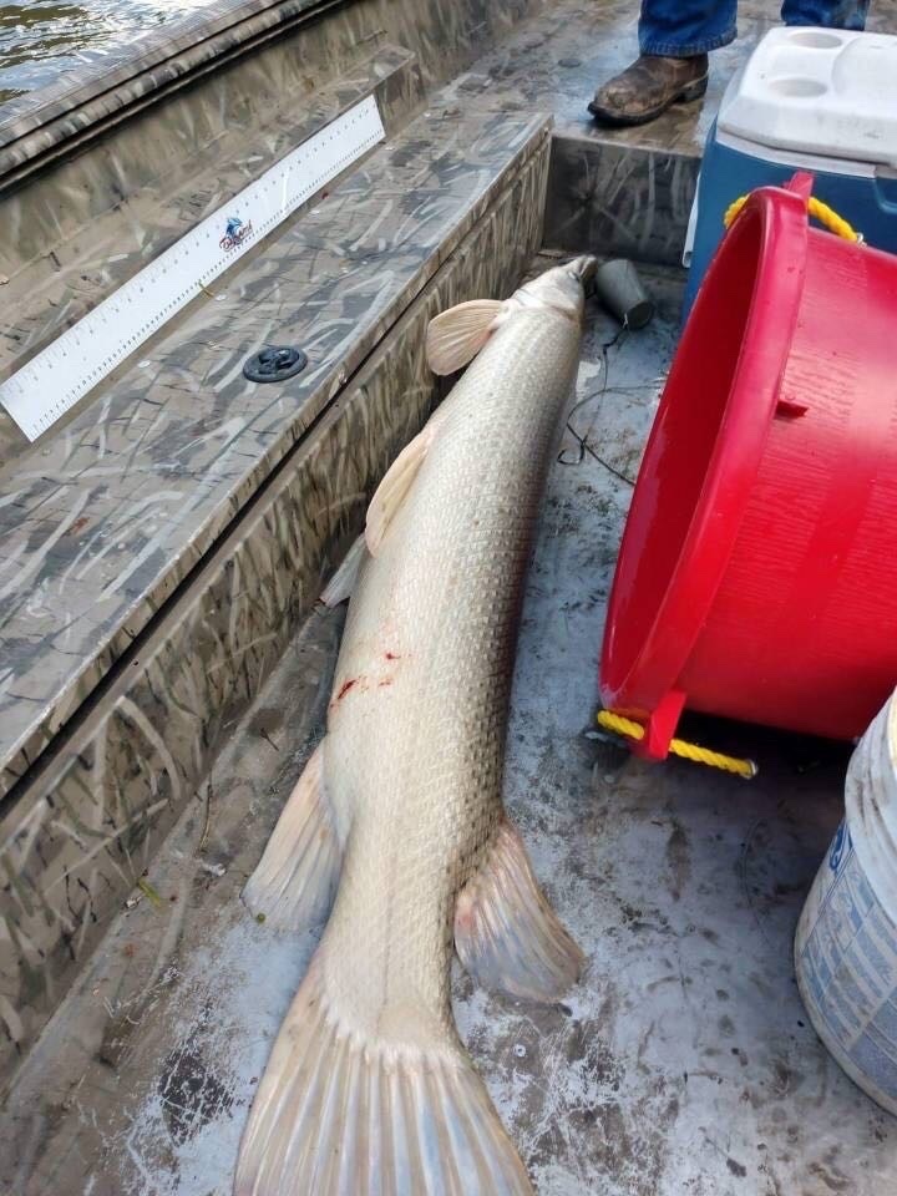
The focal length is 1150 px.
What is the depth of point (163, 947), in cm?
134.0
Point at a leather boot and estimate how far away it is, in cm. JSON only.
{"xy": [649, 89], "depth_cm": 220.2}
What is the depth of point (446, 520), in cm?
154.9
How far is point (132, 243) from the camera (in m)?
1.59
